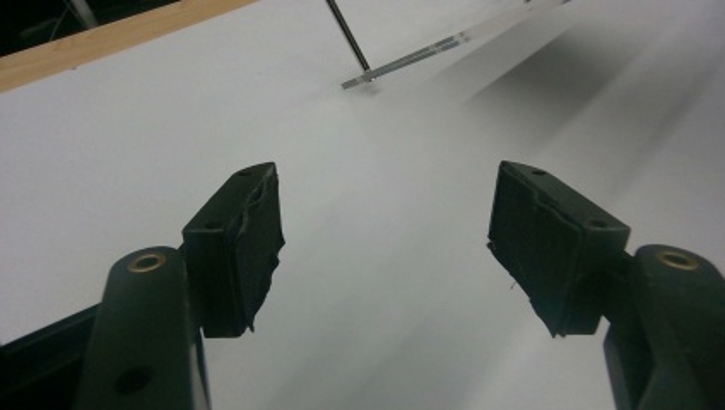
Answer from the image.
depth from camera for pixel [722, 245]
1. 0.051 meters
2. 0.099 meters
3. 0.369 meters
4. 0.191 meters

4. 0.191 meters

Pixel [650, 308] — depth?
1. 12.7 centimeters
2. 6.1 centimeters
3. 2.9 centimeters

2. 6.1 centimeters

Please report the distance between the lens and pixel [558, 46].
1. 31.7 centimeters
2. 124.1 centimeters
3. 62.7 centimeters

1. 31.7 centimeters

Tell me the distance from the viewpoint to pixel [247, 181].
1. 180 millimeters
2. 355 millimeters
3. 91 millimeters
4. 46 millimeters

3. 91 millimeters

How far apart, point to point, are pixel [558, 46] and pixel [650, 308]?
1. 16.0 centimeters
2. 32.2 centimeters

2. 32.2 centimeters

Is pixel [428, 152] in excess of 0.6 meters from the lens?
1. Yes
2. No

2. No

